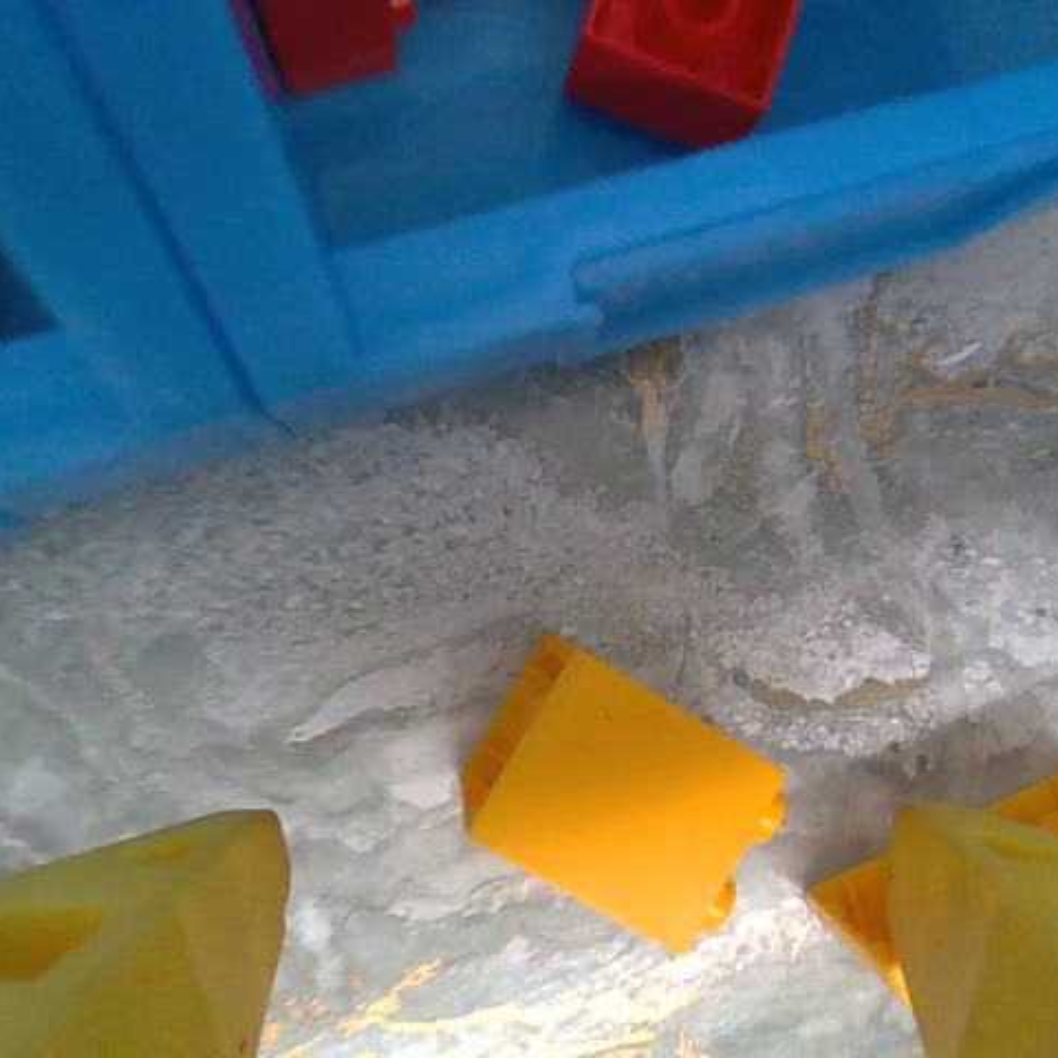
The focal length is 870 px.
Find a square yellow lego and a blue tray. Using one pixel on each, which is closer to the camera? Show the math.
Square yellow lego: pixel (624, 794), depth ≈ 12.7 cm
Blue tray: pixel (516, 267), depth ≈ 10.1 cm
Depths: 10.1 < 12.7
Closer to the camera: blue tray
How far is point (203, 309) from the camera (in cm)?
8.3
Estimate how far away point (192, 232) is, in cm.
7.5
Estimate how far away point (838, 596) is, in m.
0.166
